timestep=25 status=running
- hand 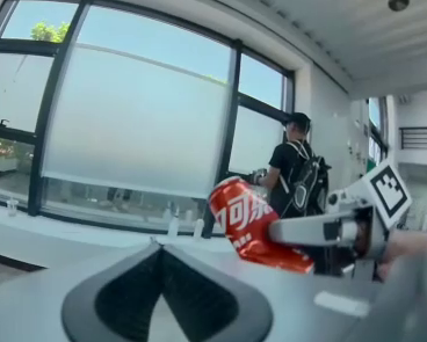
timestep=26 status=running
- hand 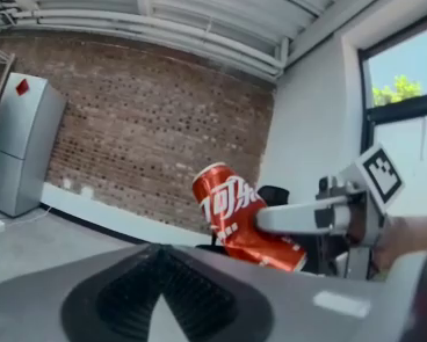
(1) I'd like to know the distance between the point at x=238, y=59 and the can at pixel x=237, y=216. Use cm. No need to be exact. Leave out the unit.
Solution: 210
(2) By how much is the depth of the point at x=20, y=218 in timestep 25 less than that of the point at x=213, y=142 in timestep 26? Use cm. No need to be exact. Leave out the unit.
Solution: 127
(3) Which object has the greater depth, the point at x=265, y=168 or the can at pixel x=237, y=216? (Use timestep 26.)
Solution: point at x=265, y=168
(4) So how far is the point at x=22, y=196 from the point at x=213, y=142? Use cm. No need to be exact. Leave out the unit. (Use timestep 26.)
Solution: 214
